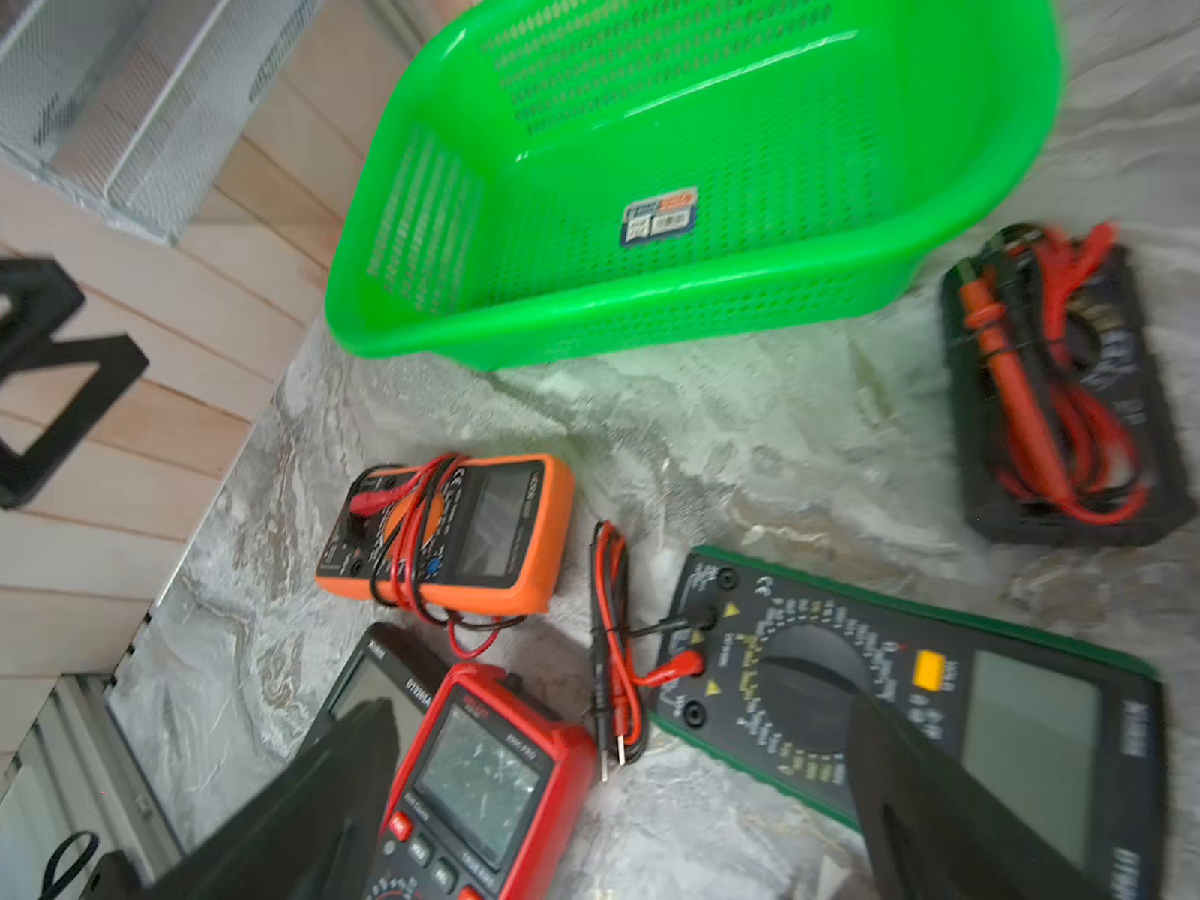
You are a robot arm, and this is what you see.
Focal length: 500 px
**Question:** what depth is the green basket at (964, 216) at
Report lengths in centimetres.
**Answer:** 17.2 centimetres

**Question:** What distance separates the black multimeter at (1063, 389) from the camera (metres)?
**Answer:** 0.189 metres

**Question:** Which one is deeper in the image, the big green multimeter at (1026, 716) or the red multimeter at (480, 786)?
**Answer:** the red multimeter

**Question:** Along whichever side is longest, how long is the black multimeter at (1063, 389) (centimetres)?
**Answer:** 12.1 centimetres

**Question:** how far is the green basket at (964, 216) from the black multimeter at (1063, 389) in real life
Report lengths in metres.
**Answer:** 0.075 metres

